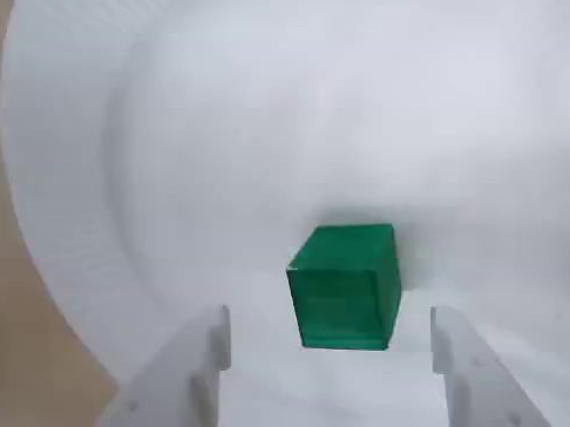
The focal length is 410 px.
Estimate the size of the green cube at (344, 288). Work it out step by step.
Physical size ≈ 3.9 cm
Edge pixels: (344, 225), (344, 348)
Apparent size = 348 - 225 = 123 px
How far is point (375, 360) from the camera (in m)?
0.157
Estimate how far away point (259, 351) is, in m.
0.167
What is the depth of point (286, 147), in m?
0.142
